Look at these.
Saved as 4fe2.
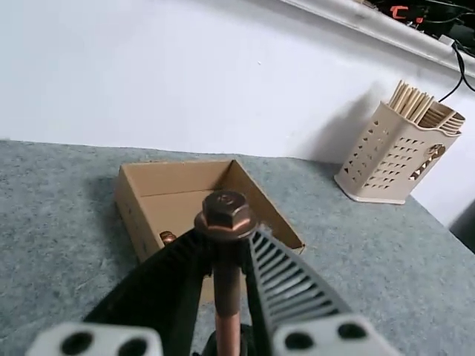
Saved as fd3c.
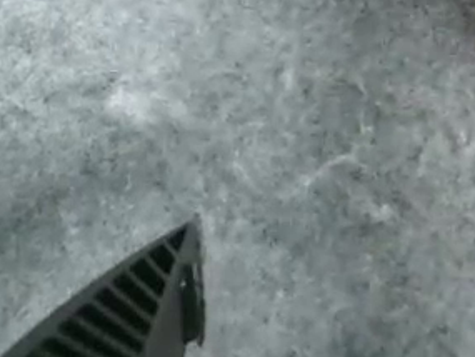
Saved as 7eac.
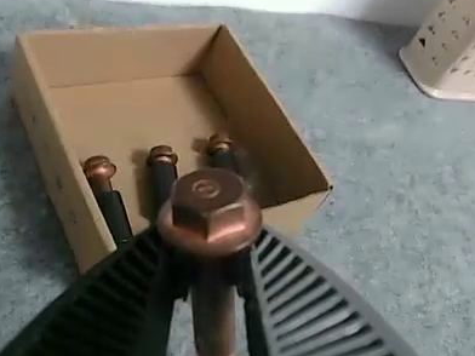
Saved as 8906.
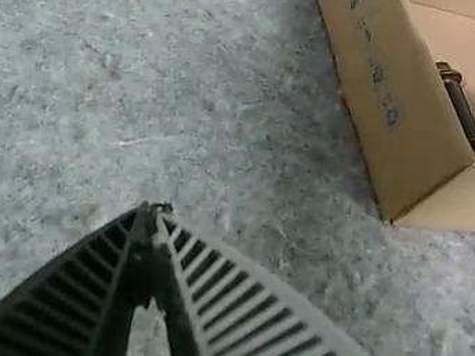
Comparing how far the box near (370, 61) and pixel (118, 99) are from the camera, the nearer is pixel (118, 99).
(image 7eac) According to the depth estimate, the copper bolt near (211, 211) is 0.108 m from the camera.
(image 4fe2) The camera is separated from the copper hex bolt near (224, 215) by 0.105 m.
